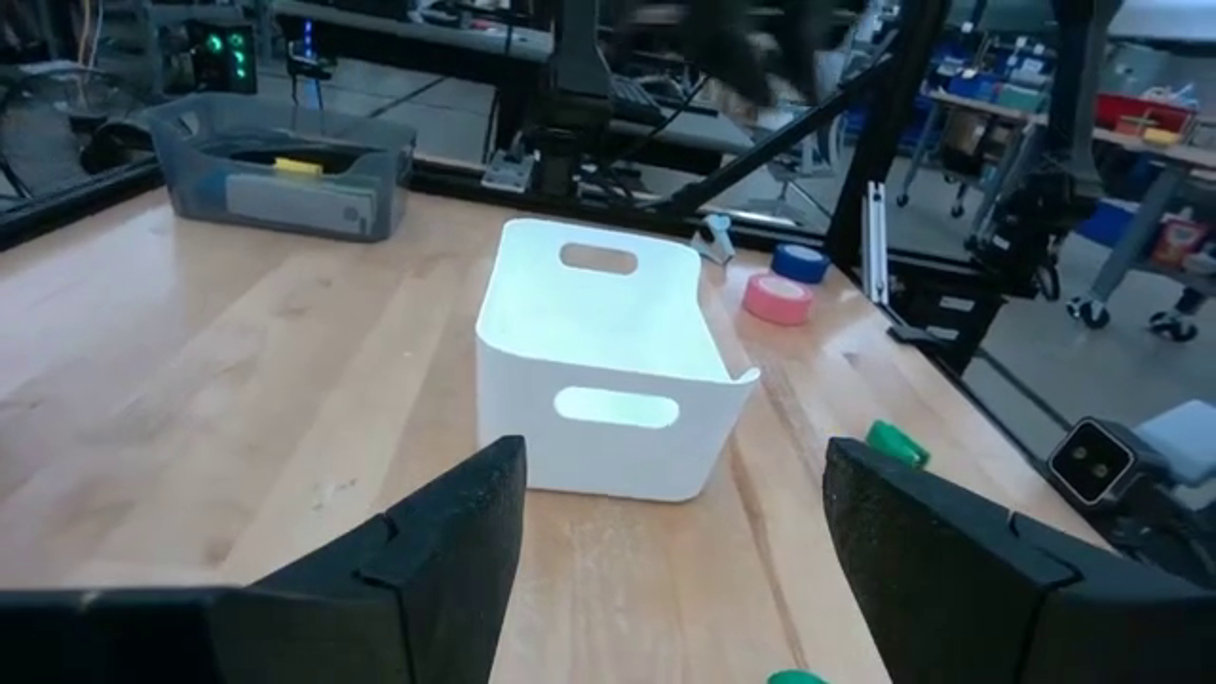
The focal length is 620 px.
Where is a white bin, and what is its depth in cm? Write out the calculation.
Pixel: (605, 382)
Edge pixels: (477, 343), (751, 389)
Size in pixels = sqrt((751 - 477)^2 + (389 - 343)^2) = 278 px
Actual size ≈ 12.7 cm
Distance = focal length * actual size / size in pixels = 620 * 12.7 / 278 = 28.3 cm
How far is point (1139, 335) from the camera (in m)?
3.51
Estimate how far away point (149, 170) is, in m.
0.57
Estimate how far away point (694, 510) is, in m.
0.33
